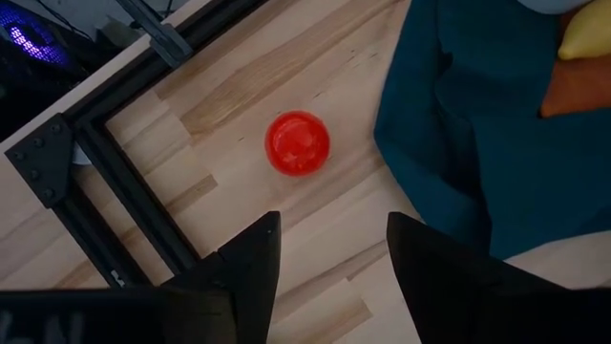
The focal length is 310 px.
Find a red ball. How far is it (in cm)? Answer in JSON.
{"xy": [298, 142], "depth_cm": 24.7}
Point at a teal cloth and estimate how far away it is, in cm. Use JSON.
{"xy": [501, 172], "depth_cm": 23.6}
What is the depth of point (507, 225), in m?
0.21
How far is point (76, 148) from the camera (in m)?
0.27
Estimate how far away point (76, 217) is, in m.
0.28
